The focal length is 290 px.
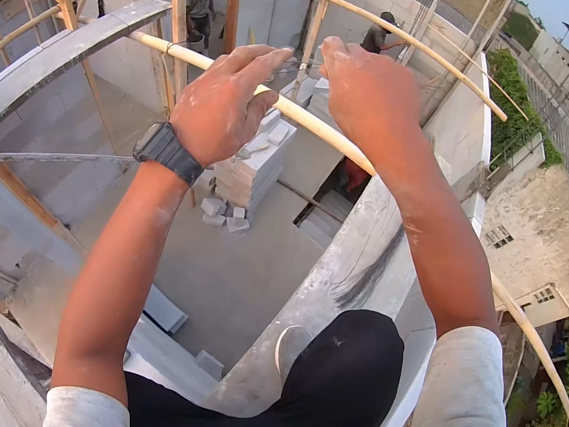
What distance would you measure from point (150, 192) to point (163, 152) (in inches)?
1.55

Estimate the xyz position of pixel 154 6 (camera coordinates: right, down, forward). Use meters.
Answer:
(-0.682, -1.241, 1.282)

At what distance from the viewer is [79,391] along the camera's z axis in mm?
188

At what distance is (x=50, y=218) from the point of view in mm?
1973

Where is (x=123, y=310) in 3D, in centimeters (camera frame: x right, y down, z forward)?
(-16.2, 10.2, 25.7)

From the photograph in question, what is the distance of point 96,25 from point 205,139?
1.650 meters

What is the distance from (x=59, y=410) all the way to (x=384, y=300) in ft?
2.731

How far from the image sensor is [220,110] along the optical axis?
0.824 feet

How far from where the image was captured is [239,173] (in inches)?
87.03

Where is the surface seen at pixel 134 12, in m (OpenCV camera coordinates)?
(-0.781, -1.190, 1.237)

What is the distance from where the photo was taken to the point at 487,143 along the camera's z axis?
1550mm

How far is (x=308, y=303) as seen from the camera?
0.779 metres

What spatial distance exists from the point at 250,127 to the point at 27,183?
7.138 feet

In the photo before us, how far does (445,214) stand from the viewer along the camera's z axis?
237mm

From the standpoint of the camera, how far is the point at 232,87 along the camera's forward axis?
24.9 centimetres

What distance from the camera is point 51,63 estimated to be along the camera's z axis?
95.6cm
